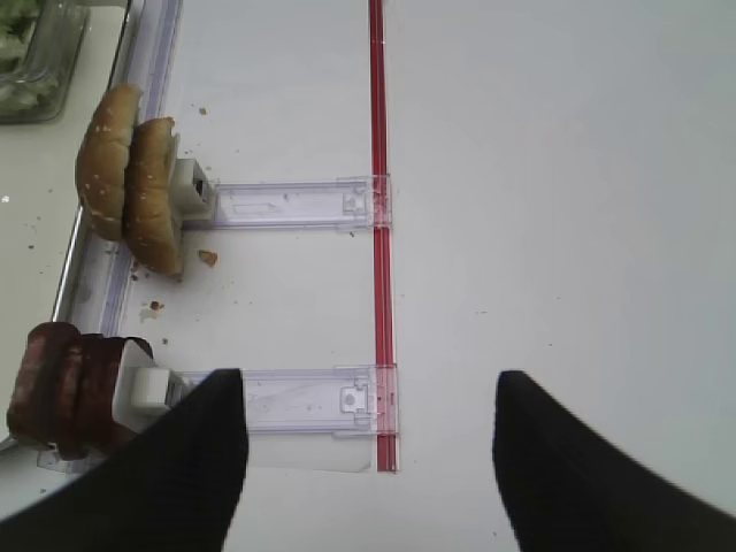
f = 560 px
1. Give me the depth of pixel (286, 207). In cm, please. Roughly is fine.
37 centimetres
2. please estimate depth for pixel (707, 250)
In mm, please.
353 millimetres
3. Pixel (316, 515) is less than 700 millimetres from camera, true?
yes
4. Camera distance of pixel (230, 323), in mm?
337 millimetres
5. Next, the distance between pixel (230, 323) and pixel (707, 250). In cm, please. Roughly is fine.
30 centimetres
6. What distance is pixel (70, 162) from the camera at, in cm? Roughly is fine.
39 centimetres
